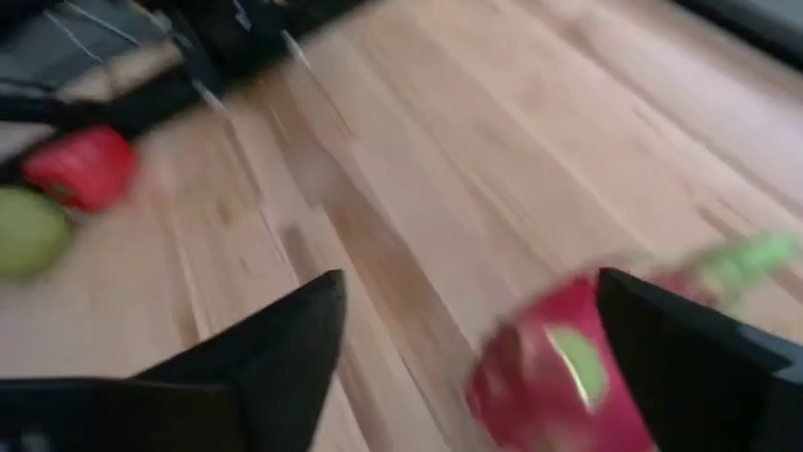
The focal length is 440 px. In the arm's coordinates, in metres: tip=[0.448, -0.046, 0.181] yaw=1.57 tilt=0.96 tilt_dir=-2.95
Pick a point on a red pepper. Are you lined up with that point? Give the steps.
Red pepper: at (82, 169)
Spot straight below the gripper: (534, 404)
Gap right in the image ≈ -0.379 m
Gap up in the image ≈ 0.201 m
Image right, in the arm's axes = (cos(yaw), sin(yaw)) = (cos(1.57), sin(1.57)) = (0.001, 1.000)
Image up, in the arm's axes = (-sin(yaw), cos(yaw)) = (-1.000, 0.001)
Move = gap right · image right + gap up · image up = -0.379 · (0.001, 1.000) + 0.201 · (-1.000, 0.001) = (-0.201, -0.379) m
Goal = tip + move = (0.448, -0.046) + (-0.201, -0.379) = (0.247, -0.425) m
Distance to move = √((-0.201)² + (-0.379)²) = 0.429 m
Lined up (within 0.02 m)? 0.429 ≥ 0.02, so no
